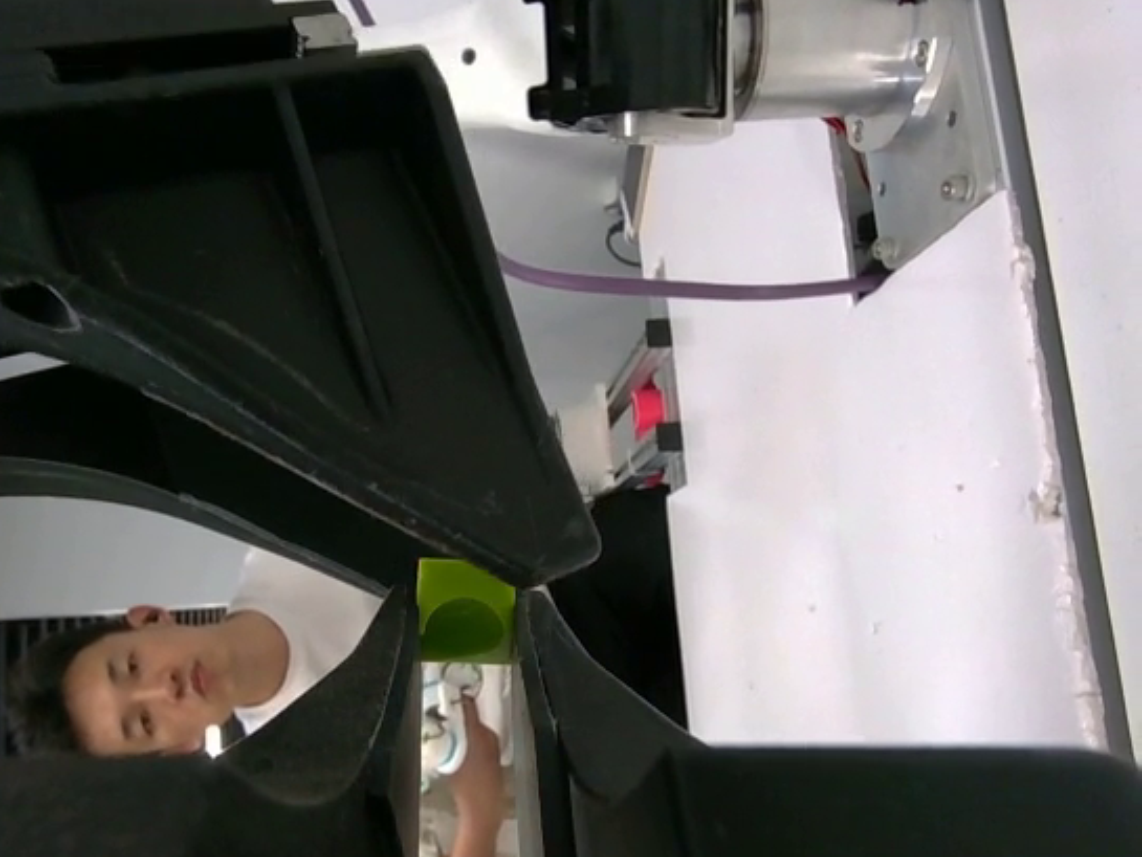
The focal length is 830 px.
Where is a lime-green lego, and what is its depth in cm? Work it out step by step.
Position in the image: (468, 606)
Opposite edges: (420, 611), (514, 611)
Span in pixels = 514 − 420 = 94 px
True span ≈ 1.5 cm
Depth = focal length × true span ÷ span in pixels = 830 × 1.5 ÷ 94 = 13.2 cm
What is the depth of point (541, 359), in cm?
174.9
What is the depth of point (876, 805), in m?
0.03
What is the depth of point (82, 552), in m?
2.75
